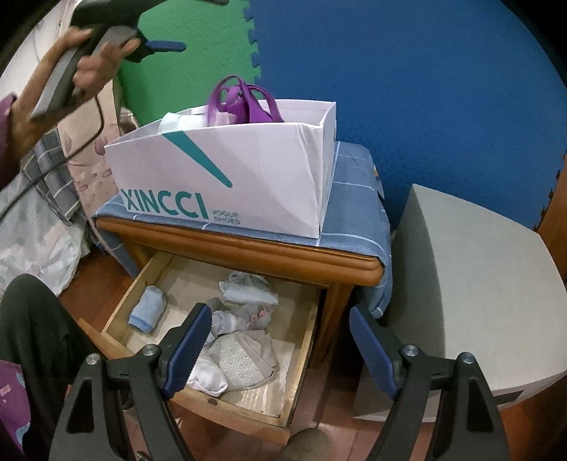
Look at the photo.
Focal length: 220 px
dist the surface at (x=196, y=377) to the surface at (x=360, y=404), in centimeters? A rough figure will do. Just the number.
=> 34
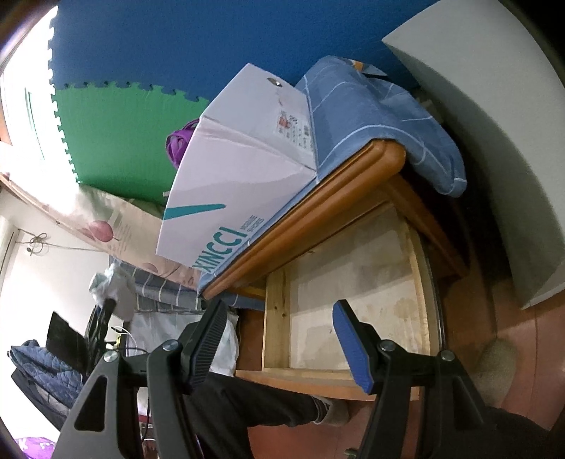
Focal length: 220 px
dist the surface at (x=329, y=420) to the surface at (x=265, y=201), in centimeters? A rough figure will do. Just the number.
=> 62
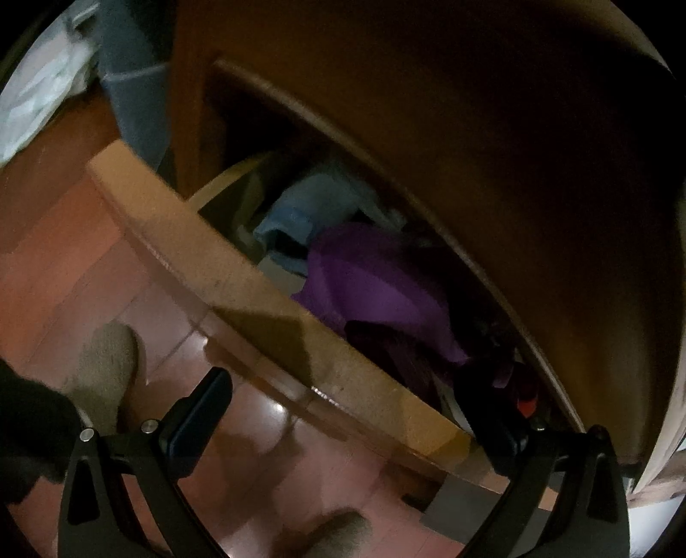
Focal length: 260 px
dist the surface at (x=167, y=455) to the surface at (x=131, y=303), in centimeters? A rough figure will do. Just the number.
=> 11
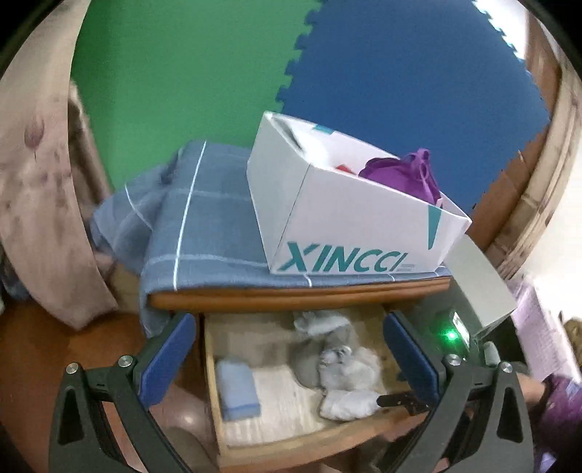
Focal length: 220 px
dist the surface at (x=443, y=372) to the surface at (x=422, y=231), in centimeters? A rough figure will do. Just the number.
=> 21
